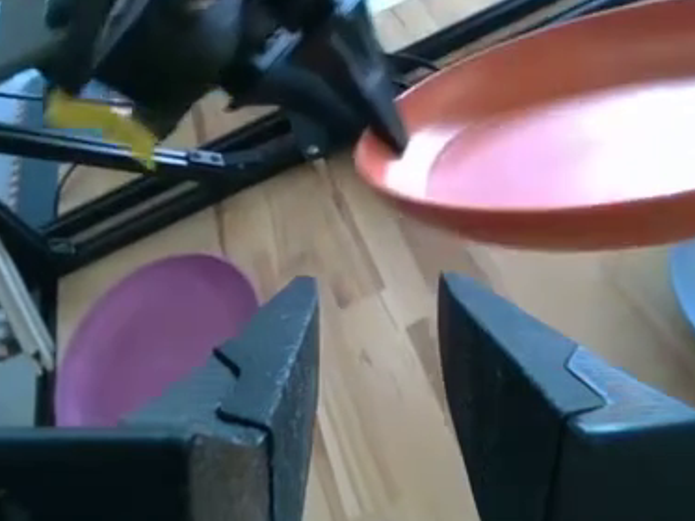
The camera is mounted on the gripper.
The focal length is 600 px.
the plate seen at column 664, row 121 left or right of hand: right
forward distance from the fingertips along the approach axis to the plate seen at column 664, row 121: 13.4cm
